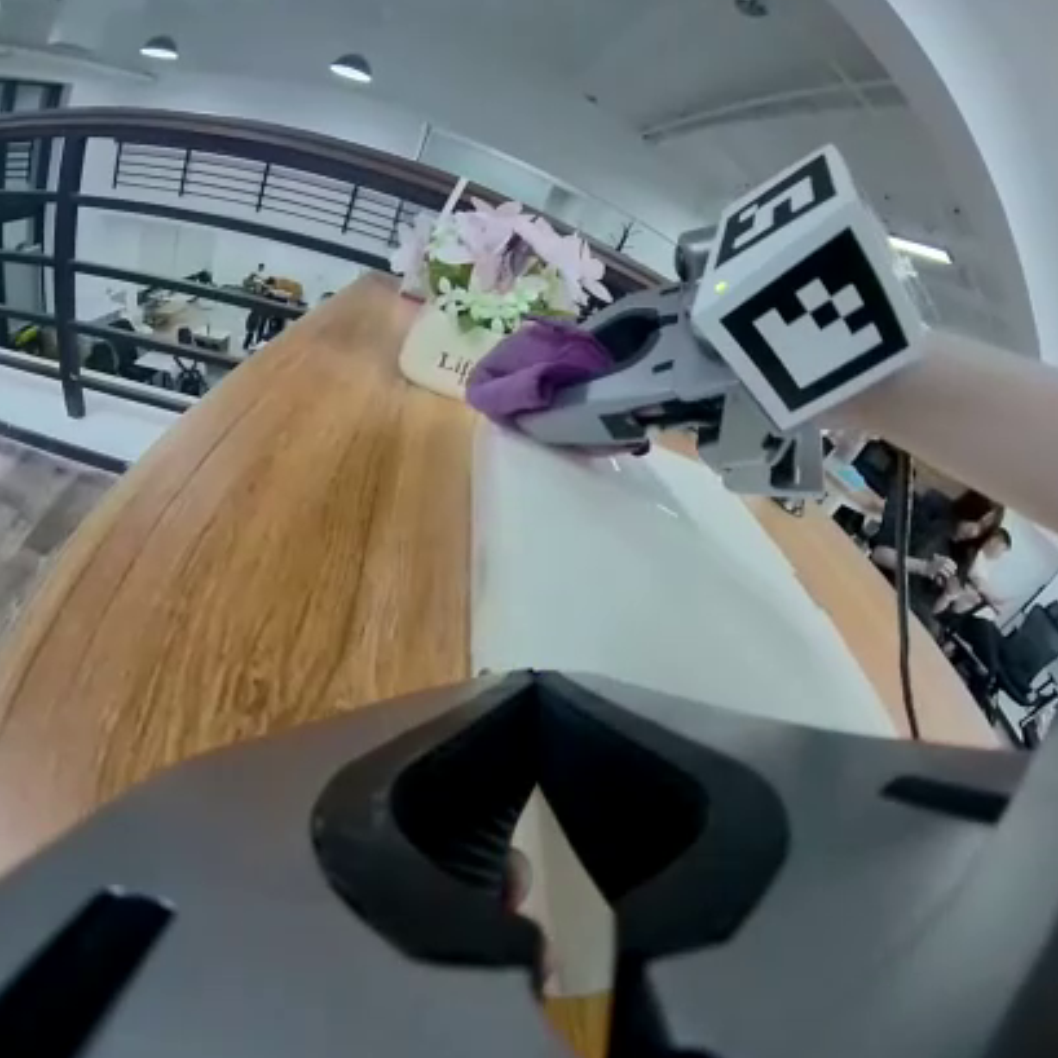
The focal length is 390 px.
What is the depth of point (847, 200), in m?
0.079
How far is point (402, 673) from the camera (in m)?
0.157
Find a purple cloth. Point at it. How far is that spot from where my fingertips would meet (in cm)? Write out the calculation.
Where the fingertips would meet: at (556, 652), depth ≈ 11.0 cm
Purple cloth: at (541, 358), depth ≈ 21.1 cm
Forward = object depth - fingertip depth = 21.1 - 11.0 = 10.1 cm
Right of the fingertips ≈ -0.1 cm
Down from the fingertips ≈ -11.8 cm
Total distance = √(forward² + right² + down²) = √(10.1² + (-0.1)² + (-11.8)²) = 15.5 cm
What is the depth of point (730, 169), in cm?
411.1
